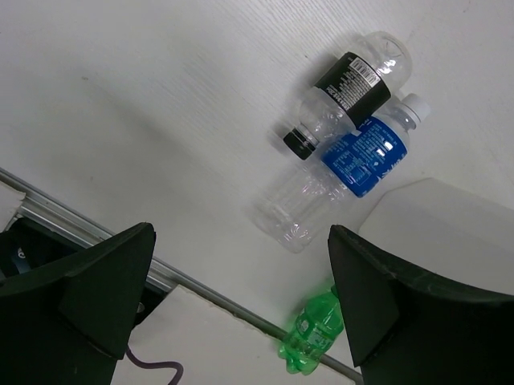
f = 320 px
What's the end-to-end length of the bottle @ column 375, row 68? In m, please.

Approximately 0.137 m.

